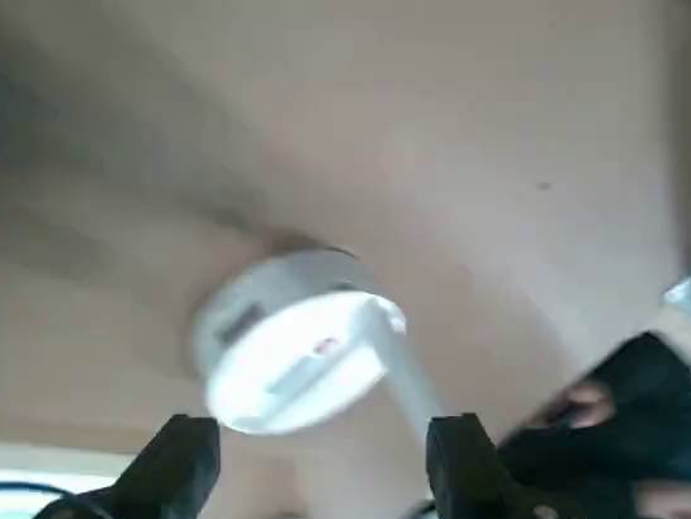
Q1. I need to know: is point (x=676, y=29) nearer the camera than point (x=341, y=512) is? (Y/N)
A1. Y

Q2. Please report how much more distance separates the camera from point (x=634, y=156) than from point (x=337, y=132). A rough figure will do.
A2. around 13cm

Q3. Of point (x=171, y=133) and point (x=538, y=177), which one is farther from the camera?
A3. point (x=538, y=177)

